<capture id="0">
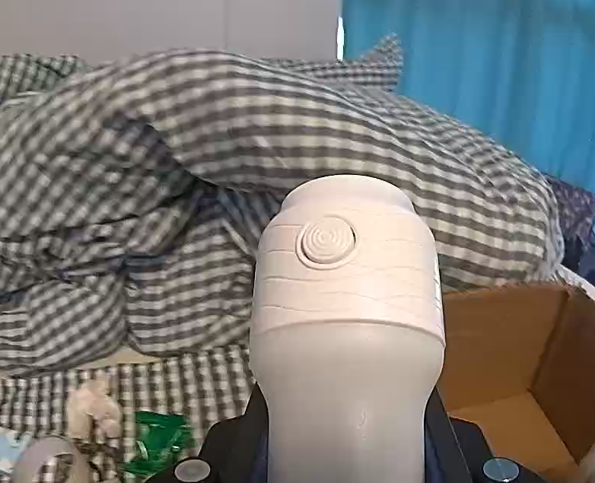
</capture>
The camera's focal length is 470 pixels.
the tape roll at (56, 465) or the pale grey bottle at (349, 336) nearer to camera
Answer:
the pale grey bottle
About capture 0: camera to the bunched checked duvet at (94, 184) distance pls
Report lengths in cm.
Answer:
approximately 46.1 centimeters
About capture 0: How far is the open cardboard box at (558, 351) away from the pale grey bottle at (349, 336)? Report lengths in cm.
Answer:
approximately 42.0 centimeters
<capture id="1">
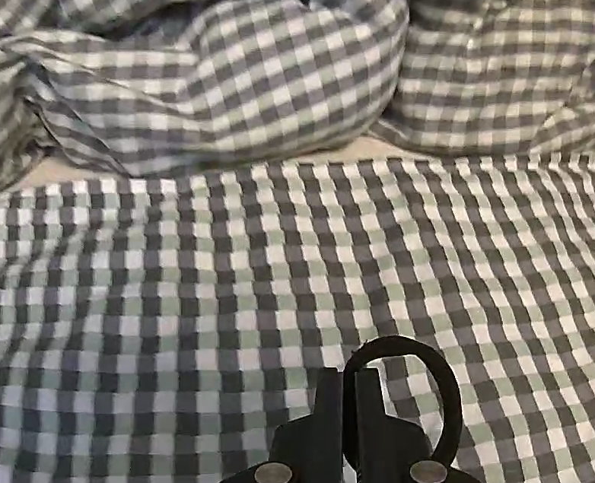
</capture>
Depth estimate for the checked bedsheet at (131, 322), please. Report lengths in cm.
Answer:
approximately 21.4 centimeters
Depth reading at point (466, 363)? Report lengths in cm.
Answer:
approximately 20.2 centimeters
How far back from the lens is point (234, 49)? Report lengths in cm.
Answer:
approximately 26.8 centimeters
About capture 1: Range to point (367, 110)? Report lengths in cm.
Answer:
approximately 29.4 centimeters
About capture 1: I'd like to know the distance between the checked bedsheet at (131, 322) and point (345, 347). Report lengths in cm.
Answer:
approximately 10.3 centimeters
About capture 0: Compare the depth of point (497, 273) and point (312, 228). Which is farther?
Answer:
point (497, 273)
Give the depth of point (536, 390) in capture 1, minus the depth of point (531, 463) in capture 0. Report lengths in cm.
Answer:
-18.6 centimeters
